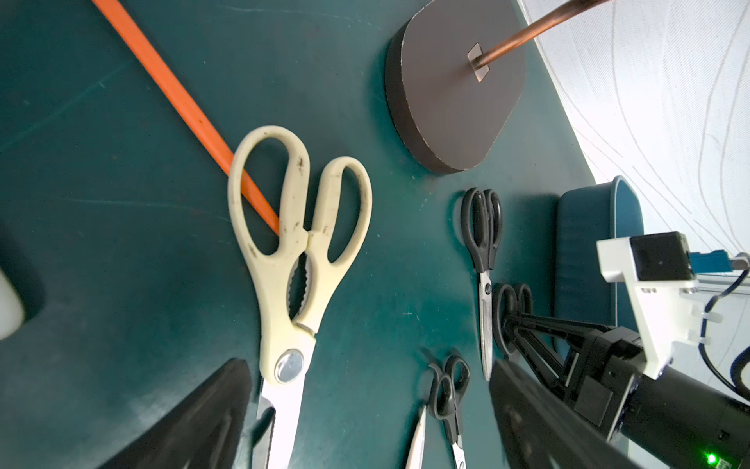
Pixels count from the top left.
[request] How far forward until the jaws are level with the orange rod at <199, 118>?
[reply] 6.3 centimeters along the approach axis.
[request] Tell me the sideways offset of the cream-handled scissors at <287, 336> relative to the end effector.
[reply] Roughly 4.1 centimeters left.
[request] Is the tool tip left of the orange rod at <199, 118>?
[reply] no
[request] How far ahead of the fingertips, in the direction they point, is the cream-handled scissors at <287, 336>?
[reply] Around 3.0 centimeters forward.
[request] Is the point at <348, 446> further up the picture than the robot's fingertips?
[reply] No.
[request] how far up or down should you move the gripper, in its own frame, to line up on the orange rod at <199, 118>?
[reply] It's 7.6 centimeters up in the gripper's frame.
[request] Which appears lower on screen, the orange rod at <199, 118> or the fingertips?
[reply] In the image, the fingertips appear lower than the orange rod at <199, 118>.
